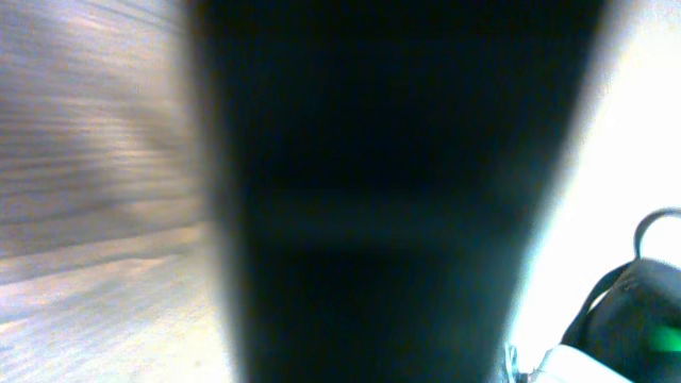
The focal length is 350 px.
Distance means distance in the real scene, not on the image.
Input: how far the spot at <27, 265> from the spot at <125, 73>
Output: 5.9 inches
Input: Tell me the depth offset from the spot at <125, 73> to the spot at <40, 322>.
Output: -2.6 inches
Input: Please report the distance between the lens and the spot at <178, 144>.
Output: 11.7 inches
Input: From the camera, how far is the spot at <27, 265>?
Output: 7.6 inches
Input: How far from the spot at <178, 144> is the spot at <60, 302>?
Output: 5.7 inches
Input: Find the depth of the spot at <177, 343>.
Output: 10.6 inches
